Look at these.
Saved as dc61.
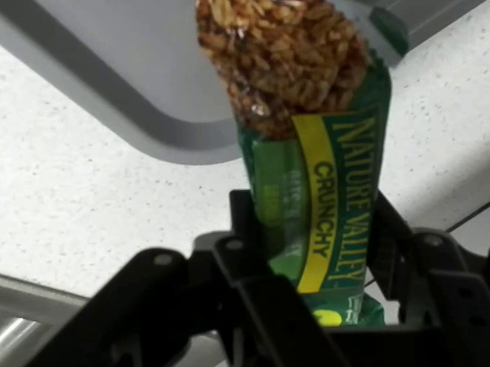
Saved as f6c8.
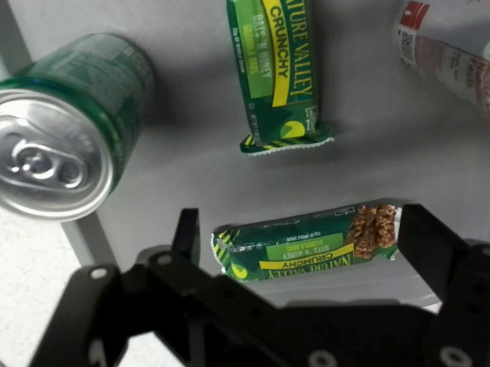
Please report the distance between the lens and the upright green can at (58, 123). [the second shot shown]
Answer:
12.6 cm
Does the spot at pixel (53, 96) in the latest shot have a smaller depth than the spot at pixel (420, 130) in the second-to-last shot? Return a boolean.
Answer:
true
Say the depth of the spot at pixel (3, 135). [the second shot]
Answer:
12.6 cm
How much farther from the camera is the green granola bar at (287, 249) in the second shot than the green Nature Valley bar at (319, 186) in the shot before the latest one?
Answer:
12.1 cm
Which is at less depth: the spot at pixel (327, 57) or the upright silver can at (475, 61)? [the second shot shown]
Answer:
the upright silver can at (475, 61)
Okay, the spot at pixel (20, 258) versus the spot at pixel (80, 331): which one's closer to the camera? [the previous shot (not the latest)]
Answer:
the spot at pixel (80, 331)
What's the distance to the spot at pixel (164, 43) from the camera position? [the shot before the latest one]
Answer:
23.4 cm
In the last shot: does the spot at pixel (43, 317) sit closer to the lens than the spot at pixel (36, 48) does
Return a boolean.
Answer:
false
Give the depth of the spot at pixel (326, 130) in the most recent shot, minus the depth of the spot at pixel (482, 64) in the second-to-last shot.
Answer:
-7.3 cm
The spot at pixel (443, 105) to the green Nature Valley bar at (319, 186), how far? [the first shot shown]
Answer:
21.5 cm
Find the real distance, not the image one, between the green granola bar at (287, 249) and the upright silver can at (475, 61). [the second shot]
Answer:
16.2 cm
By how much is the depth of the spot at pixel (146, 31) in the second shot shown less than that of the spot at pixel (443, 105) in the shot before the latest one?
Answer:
11.0 cm
